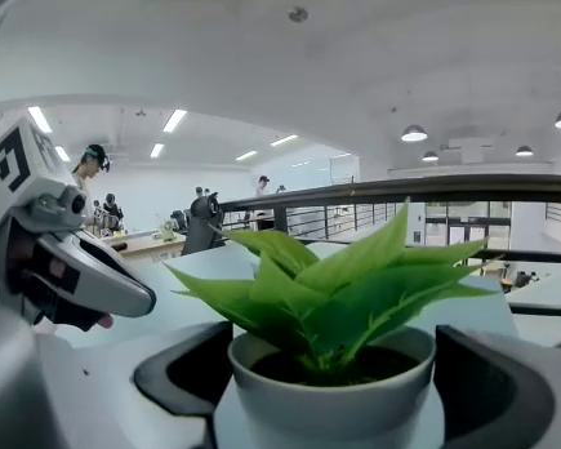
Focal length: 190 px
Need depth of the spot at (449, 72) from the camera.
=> The depth is 2.30 metres.
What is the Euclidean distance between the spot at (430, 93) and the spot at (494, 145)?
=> That's roughly 2.80 metres.
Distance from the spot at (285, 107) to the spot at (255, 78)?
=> Around 0.68 metres, point to point.
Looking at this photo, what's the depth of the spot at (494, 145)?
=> It's roughly 3.23 metres from the lens.
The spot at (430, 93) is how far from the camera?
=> Close to 3.09 metres.
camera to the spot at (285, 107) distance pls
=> It's about 2.98 metres away.
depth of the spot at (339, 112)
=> Somewhere near 3.82 metres.
